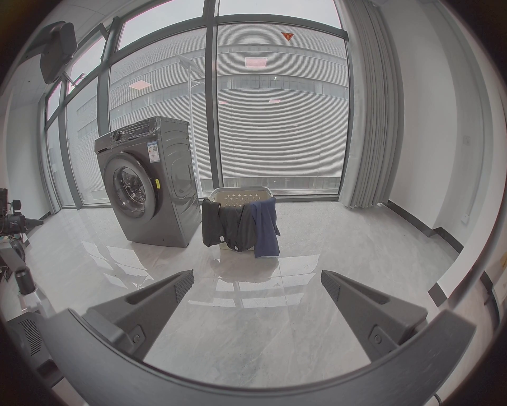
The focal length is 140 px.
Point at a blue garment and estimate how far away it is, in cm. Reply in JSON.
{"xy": [263, 210], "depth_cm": 70.5}
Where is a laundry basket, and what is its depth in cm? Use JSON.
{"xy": [228, 196], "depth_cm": 96.3}
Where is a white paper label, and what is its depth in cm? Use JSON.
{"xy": [154, 155], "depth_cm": 60.0}
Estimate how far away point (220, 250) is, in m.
0.877
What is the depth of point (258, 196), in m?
0.960
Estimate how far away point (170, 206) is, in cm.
72.9
